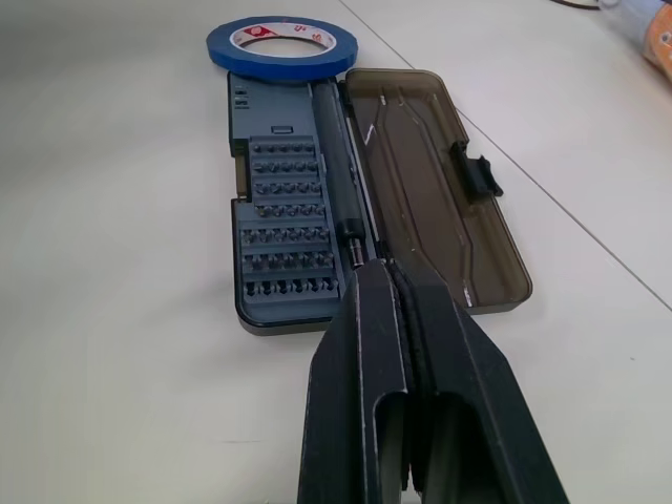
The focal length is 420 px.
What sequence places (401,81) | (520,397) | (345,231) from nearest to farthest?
(520,397)
(345,231)
(401,81)

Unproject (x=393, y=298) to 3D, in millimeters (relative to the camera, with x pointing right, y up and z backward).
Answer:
(11, -8, -74)

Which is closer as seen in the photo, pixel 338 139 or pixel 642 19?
pixel 338 139

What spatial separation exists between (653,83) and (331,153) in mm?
405

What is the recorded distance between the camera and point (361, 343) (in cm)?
6.5

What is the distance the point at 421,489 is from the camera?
6.7 cm

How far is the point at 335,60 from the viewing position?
0.289 metres

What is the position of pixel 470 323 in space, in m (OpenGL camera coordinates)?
(0.024, -0.012, -0.070)

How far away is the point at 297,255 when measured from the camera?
217 millimetres

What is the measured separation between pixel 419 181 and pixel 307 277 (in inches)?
4.46

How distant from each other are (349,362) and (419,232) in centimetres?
19.8

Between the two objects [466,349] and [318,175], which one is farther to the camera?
[318,175]

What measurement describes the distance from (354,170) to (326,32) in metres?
0.137

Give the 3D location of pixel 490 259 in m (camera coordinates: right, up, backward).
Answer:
(0.096, -0.005, -0.248)

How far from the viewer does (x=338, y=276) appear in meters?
0.214

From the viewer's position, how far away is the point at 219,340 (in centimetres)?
20.1

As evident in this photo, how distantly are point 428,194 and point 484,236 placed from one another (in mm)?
44

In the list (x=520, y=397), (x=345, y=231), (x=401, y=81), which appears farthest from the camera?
(x=401, y=81)

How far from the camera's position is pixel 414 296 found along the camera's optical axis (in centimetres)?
7.2

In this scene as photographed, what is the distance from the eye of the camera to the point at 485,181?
0.913 feet

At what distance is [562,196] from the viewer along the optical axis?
0.305 m

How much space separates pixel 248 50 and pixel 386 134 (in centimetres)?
12.2

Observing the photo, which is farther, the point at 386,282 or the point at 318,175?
the point at 318,175
